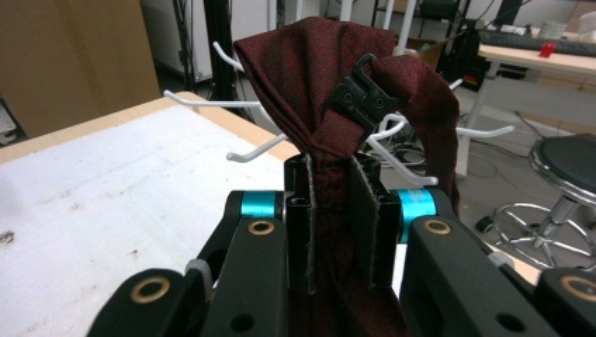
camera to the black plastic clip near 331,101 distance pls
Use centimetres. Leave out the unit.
11.1
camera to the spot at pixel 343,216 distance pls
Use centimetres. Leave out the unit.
11.0
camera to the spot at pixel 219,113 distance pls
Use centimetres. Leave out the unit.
62.2
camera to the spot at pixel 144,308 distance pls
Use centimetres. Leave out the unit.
5.0
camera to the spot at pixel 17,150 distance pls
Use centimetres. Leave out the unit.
50.8
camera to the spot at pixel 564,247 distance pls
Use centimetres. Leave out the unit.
109.1
